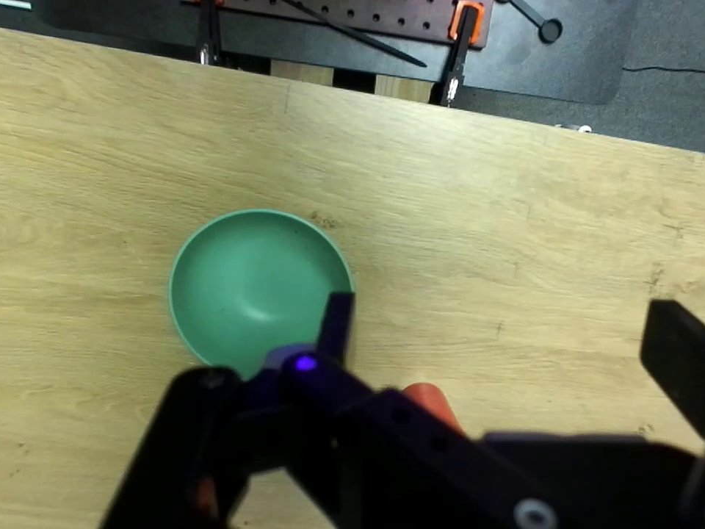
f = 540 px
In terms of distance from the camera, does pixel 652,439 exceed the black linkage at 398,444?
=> Yes
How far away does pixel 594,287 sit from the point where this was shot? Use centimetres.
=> Depth: 52.0 cm.
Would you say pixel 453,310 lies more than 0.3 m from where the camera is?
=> Yes
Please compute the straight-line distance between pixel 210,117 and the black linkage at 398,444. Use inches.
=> roughly 17.4 in
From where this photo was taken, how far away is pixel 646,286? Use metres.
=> It's 0.521 m away.
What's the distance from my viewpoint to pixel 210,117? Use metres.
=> Somewhere near 0.478 m.
